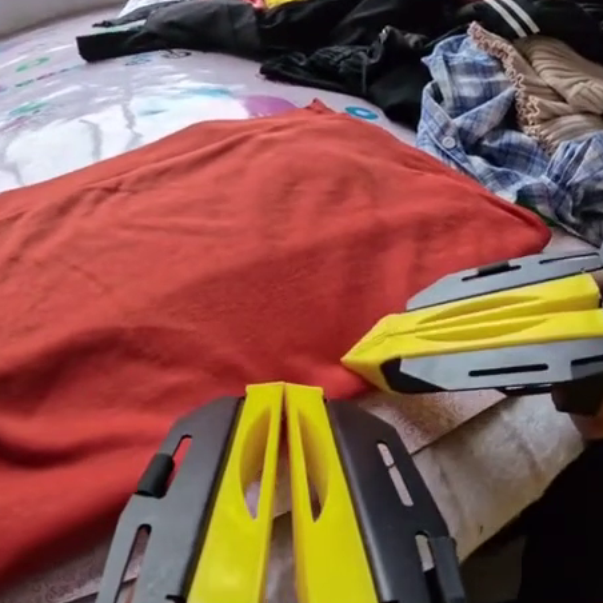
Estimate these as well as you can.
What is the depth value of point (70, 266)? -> approximately 272 millimeters
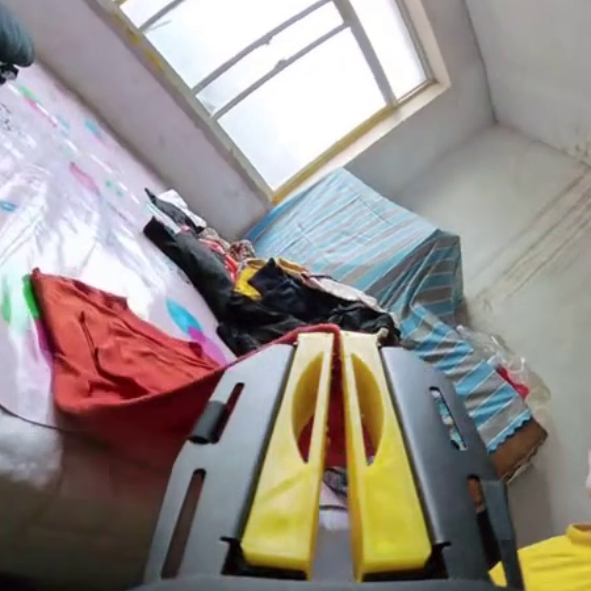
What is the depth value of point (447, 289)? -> approximately 2224 millimeters
